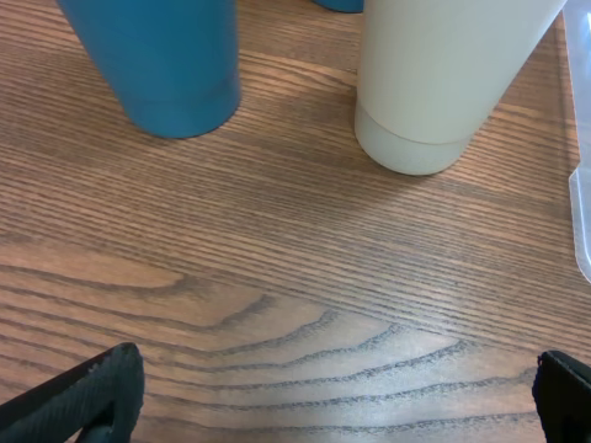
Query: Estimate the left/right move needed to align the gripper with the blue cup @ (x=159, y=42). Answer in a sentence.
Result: In the left-right direction, the blue cup @ (x=159, y=42) is displaced from the claw by 76 mm to the left.
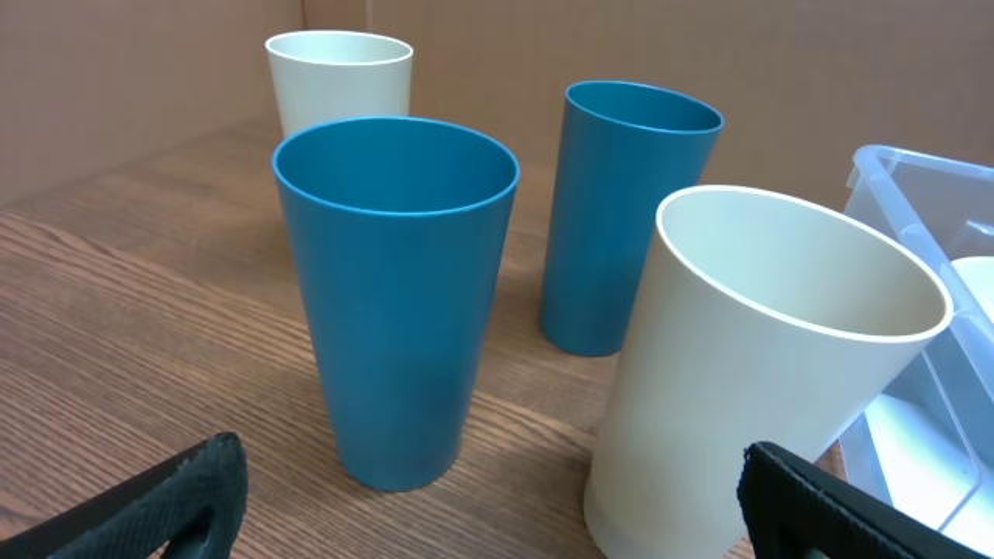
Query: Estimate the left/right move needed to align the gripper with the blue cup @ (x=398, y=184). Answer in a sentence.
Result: In the left-right direction, the blue cup @ (x=398, y=184) is displaced from the claw by 47 mm to the left.
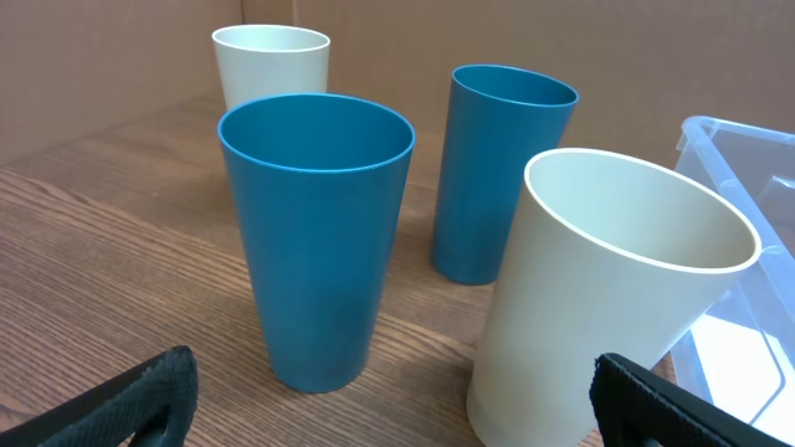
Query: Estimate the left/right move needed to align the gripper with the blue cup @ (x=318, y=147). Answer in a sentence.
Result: In the left-right direction, the blue cup @ (x=318, y=147) is displaced from the claw by 47 mm to the left.
